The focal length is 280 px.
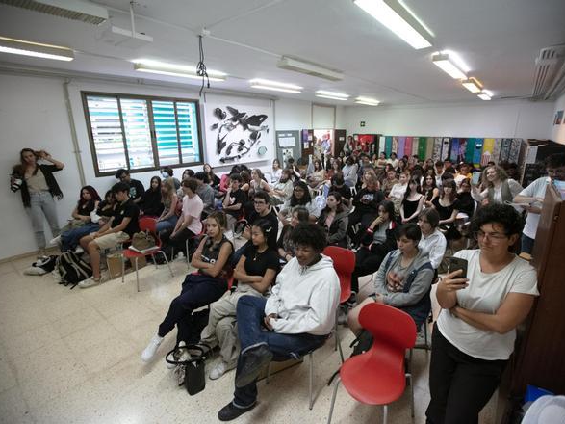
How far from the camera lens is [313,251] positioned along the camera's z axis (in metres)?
2.13

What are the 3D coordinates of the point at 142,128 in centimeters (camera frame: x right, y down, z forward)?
(-312, -187, 643)

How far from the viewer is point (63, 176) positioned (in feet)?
17.7

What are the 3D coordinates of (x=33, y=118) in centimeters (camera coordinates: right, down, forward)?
(-424, -160, 497)

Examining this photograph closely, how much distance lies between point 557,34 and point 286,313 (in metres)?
4.19

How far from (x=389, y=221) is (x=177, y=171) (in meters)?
5.56

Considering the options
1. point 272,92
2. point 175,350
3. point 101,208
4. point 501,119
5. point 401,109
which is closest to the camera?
point 175,350

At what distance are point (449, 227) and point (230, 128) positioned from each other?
6.28m

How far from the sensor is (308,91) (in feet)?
25.0

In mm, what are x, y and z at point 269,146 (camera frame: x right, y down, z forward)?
(-398, -2172, 9400)

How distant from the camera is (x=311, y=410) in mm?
2092

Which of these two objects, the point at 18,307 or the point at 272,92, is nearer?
the point at 18,307

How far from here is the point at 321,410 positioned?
2077mm

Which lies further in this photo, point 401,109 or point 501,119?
point 401,109

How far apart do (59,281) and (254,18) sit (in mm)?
4338

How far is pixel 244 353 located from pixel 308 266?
2.43 ft

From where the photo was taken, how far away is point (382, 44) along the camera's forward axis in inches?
135

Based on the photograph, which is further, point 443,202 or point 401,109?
point 401,109

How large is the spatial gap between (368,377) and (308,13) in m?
3.03

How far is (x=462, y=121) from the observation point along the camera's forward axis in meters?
10.2

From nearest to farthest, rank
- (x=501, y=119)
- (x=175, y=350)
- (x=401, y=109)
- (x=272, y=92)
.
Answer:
(x=175, y=350) < (x=272, y=92) < (x=501, y=119) < (x=401, y=109)

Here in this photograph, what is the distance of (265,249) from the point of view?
104 inches

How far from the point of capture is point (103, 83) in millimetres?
5619
